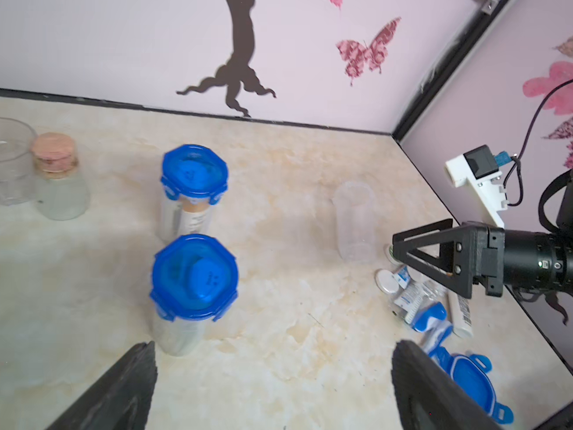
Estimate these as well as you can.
**Question:** how far till the fingertips are even with the blue lid seen at (195, 268)
(in millimetres)
**Answer:** 171 millimetres

**Question:** How far to the side of the end effector does the blue lid seen at (195, 268) lie (millimetres)?
**Answer:** left 75 millimetres

